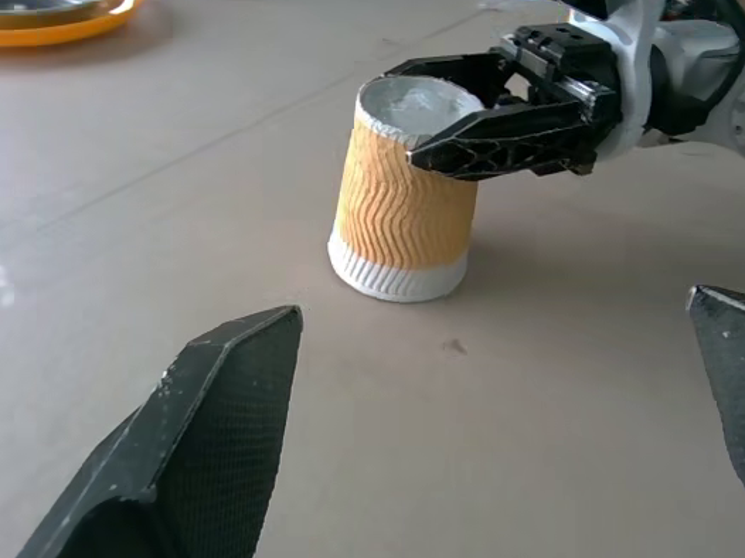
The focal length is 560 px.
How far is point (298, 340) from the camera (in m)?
0.101
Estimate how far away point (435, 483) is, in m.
0.211
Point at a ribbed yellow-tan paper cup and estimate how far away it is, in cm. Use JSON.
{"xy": [398, 241], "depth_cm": 26.8}
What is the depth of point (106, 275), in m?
0.272
